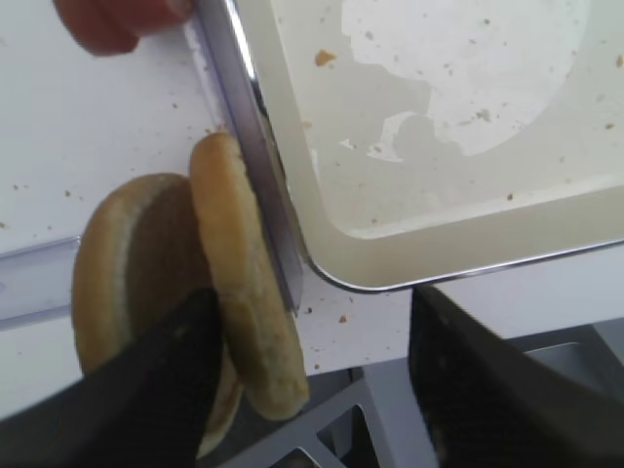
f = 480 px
Question: Relative to the surface at [606, 270], how far back does the surface at [403, 440] sit, in centimeters? Reply in plain English.
Answer: That's about 20.9 centimeters.

Question: Between the surface at [247, 94] and the surface at [403, 440], what's the distance, in centimeters? Reply in plain English.
Answer: Close to 36.0 centimeters.

Question: In this picture, how far from the camera is the surface at [349, 93], in centimeters? Reply in plain English.
Answer: The depth is 17.3 centimeters.

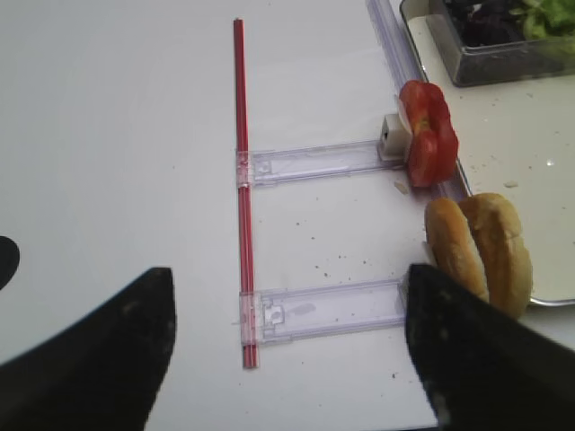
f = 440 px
Question: Relative to the surface at [195, 391], how far back does the surface at [86, 265] sit, in centimeters? Reply in plain English.
Answer: That's about 5.9 centimeters.

Question: Between the surface at [296, 206] and the surface at [43, 230], what's the distance, in centimeters? Reply in plain English.
Answer: Close to 22.2 centimeters.

Question: In this picture, how far from the camera is the surface at [296, 206], in centimeters? Reply in plain English.
Answer: The depth is 38.2 centimeters.

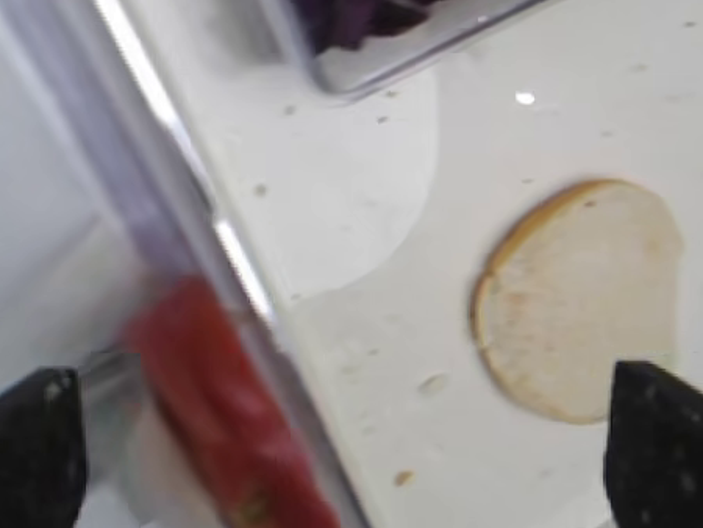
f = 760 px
Question: Relative to the surface at [664, 389], how far back does the surface at [125, 408] sit, in centimeters? Reply in plain English.
Answer: That's about 7.7 centimeters.

Question: Between the surface at [570, 38] and the surface at [663, 105], what's the distance, in centimeters? Reply in plain English.
Answer: Close to 4.9 centimeters.

Question: In this picture, how far from the camera is the surface at [570, 38], in centimeters? Reply in plain English.
Answer: The depth is 25.2 centimeters.

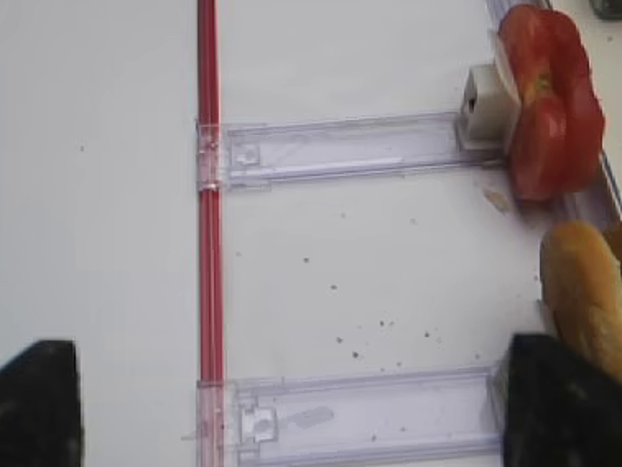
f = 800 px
Question: Between the surface at [132, 129] and the surface at [176, 209], what's the distance, in centimeters? Reply in plain English.
Answer: Close to 5.8 centimeters.

Question: In this picture, how far from the camera is the surface at [367, 160], in centimeters? Reply in plain English.
Answer: The depth is 40.2 centimeters.

